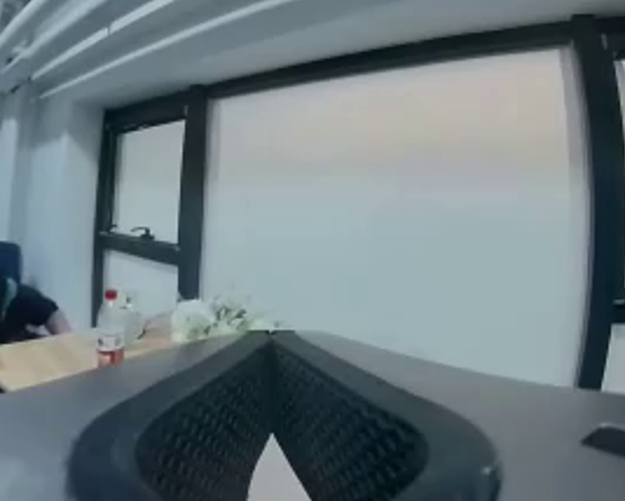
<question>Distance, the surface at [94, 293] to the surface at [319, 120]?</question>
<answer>Looks like 5.9 feet.</answer>
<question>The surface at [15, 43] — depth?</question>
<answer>Roughly 4.1 feet.</answer>
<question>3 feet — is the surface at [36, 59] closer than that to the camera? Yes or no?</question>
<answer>no</answer>
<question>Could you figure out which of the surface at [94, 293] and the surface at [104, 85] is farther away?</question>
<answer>The farther one is the surface at [94, 293].</answer>
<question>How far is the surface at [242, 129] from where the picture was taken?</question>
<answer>Approximately 5.0 feet.</answer>
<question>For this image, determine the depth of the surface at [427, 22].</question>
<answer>I'd say 3.2 feet.</answer>
